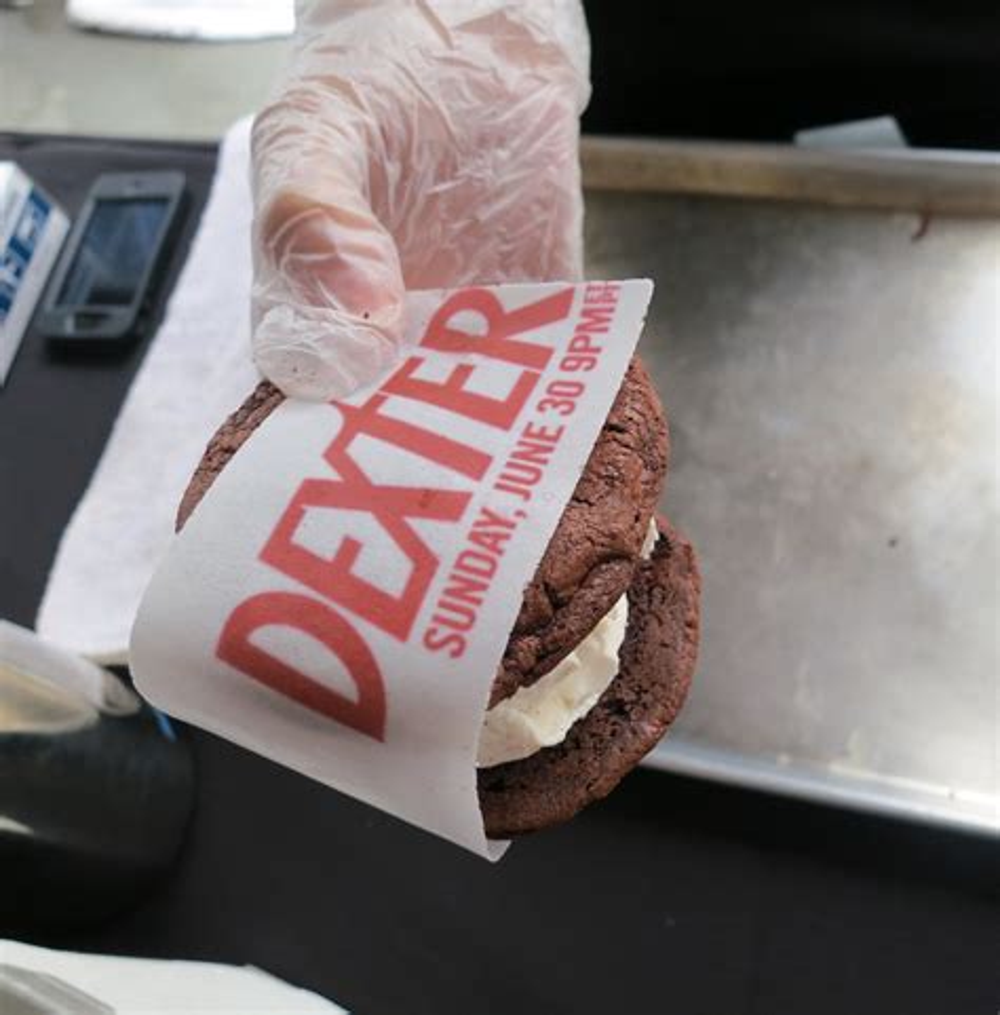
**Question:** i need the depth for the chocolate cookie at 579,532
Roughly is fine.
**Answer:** 0.28 m

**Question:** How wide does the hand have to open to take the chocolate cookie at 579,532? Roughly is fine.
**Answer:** 0.08 m

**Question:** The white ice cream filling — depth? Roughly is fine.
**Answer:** 0.30 m

